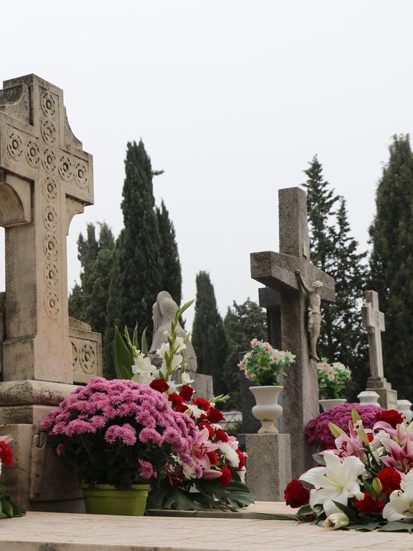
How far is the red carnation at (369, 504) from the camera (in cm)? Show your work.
Opposite edges: (354, 503), (384, 503)
Actual size ≈ 12.4 cm
Size in pixels = 384 - 354 = 30 px
Focal length ≈ 820 px
Distance from the camera = focal length * actual size / size in pixels = 820 * 12.4 / 30 = 338.9 cm
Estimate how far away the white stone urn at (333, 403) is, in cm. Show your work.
Opposite edges: (320, 406), (346, 399)
Actual size ≈ 33.8 cm
Size in pixels = sqrt((346 - 320)^2 + (406 - 399)^2) = 27 px
Distance from the camera = focal length * actual size / size in pixels = 820 * 33.8 / 27 = 1026.5 cm
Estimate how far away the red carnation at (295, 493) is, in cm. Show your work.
Opposite edges: (297, 479), (297, 508)
Actual size ≈ 13.9 cm
Size in pixels = 508 - 479 = 29 px
Distance from the camera = focal length * actual size / size in pixels = 820 * 13.9 / 29 = 393.0 cm
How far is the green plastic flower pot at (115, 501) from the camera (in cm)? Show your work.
Opposite edges: (83, 499), (147, 500)
Actual size ≈ 36.2 cm
Size in pixels = sqrt((147 - 83)^2 + (500 - 499)^2) = 64 px
Distance from the camera = focal length * actual size / size in pixels = 820 * 36.2 / 64 = 463.8 cm
